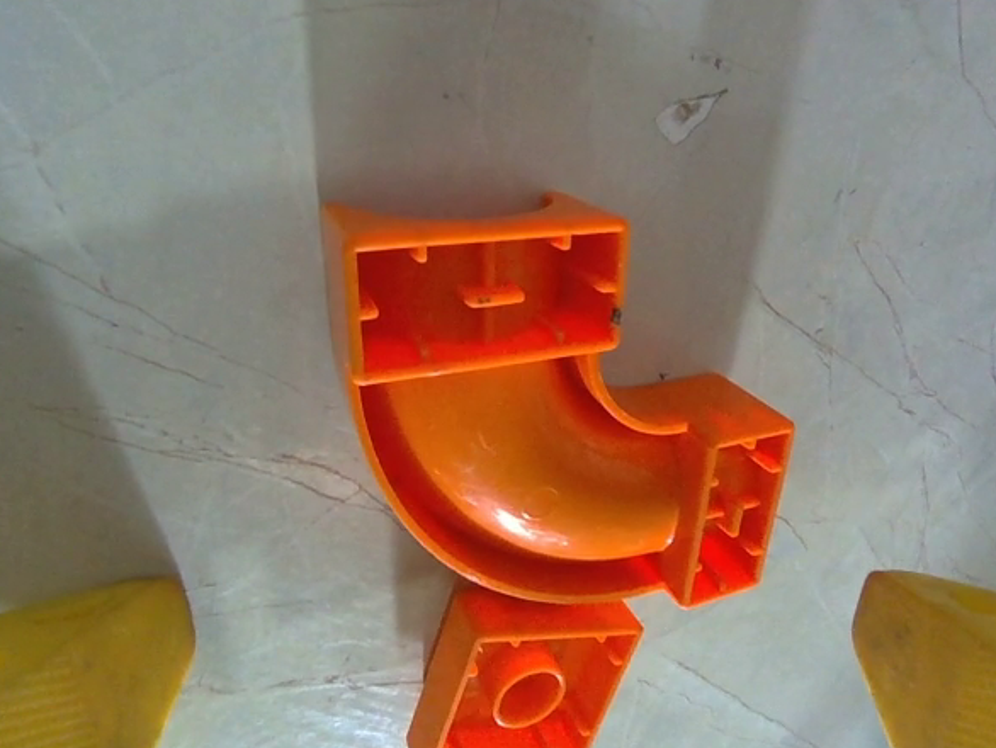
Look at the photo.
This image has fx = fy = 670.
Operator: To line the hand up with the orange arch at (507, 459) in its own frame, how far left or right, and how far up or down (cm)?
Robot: left: 0.1; up: 2.1
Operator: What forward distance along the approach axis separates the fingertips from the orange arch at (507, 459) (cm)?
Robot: 0.5
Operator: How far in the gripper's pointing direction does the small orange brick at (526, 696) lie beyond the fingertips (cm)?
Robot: 0.7
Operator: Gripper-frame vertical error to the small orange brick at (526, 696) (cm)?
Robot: down: 2.7
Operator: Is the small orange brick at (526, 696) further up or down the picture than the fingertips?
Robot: down
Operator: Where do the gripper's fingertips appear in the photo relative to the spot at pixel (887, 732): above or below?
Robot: above
